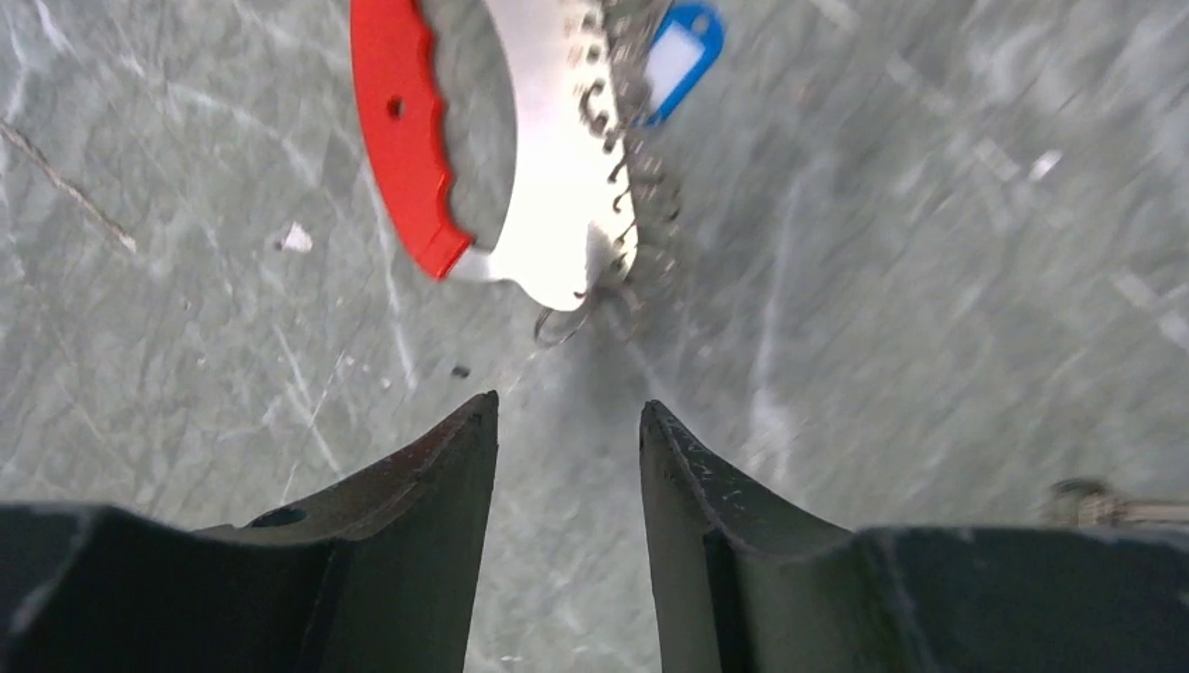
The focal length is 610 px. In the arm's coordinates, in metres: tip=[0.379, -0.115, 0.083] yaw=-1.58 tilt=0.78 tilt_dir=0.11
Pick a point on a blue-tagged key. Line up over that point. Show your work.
Blue-tagged key: at (683, 48)
Going straight down, the gripper lands at: (598, 367)
Error right in the picture ≈ 0.027 m
Error up in the picture ≈ 0.108 m
Picture right, in the arm's axes = (cos(yaw), sin(yaw)) = (cos(-1.58), sin(-1.58)) = (-0.009, -1.000)
Picture up, in the arm's axes = (-sin(yaw), cos(yaw)) = (1.000, -0.009)
Move = error right × picture right + error up × picture up = 0.027 × (-0.009, -1.000) + 0.108 × (1.000, -0.009) = (0.108, -0.028) m
New position = tip + move = (0.379, -0.115) + (0.108, -0.028) = (0.487, -0.143) m
Distance to move = √(0.108² + (-0.028)²) = 0.112 m
Lined up already (within 0.02 m)? 0.112 ≥ 0.02, so no
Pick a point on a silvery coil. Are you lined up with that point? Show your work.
Silvery coil: at (617, 124)
Going straight down, the gripper lands at: (598, 367)
Error right in the picture ≈ 0.005 m
Error up in the picture ≈ 0.084 m
Picture right, in the arm's axes = (cos(yaw), sin(yaw)) = (cos(-1.58), sin(-1.58)) = (-0.009, -1.000)
Picture up, in the arm's axes = (-sin(yaw), cos(yaw)) = (1.000, -0.009)
Move = error right × picture right + error up × picture up = 0.005 × (-0.009, -1.000) + 0.084 × (1.000, -0.009) = (0.084, -0.006) m
New position = tip + move = (0.379, -0.115) + (0.084, -0.006) = (0.463, -0.121) m
Distance to move = √(0.084² + (-0.006)²) = 0.084 m
Lined up (within 0.02 m)? 0.084 ≥ 0.02, so no
